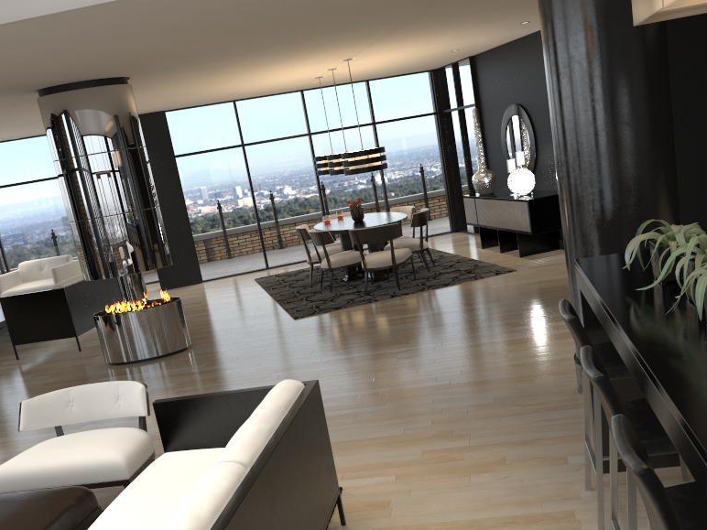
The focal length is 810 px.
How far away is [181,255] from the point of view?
13.2 meters

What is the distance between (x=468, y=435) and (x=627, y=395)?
3.85ft

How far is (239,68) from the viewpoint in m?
8.91

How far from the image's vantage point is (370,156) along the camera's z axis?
388 inches

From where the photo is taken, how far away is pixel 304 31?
7.03 m

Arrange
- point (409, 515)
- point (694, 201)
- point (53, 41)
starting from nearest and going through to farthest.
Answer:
point (409, 515) < point (53, 41) < point (694, 201)

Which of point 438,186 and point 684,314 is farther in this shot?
point 438,186

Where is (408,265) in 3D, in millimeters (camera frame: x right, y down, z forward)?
(774, 17, 11301)

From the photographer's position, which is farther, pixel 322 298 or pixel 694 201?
pixel 322 298

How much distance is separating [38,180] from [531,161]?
8089mm

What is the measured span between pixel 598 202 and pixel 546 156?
20.0 feet

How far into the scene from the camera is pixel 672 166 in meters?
4.92

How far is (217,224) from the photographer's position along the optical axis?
43.9 feet

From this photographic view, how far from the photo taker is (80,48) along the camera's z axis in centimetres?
601

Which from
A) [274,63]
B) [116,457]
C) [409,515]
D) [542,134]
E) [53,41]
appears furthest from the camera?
[542,134]

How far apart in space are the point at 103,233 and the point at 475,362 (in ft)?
13.0

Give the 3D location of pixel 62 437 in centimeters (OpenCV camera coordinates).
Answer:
(-166, 98, 459)

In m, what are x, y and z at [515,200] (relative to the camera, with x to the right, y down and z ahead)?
(2.06, -0.81, 10.34)

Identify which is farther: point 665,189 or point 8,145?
point 8,145

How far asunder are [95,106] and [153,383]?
2.68 meters

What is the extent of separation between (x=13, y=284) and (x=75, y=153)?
215 inches

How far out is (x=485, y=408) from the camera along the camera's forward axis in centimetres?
512

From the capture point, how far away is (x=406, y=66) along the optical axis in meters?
12.3
